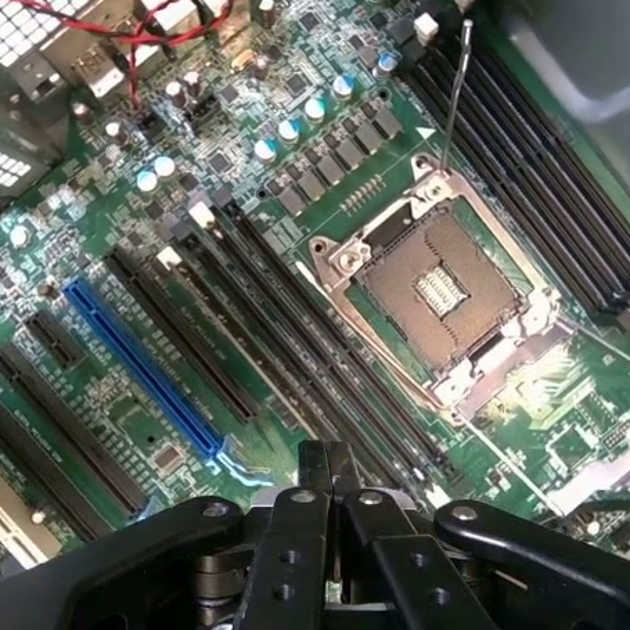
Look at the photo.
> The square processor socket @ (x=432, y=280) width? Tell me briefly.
About 48mm.
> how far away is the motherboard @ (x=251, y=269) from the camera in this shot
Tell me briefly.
Somewhere near 224mm.
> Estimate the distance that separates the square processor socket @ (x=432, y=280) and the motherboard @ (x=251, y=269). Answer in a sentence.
It comes to 77mm.
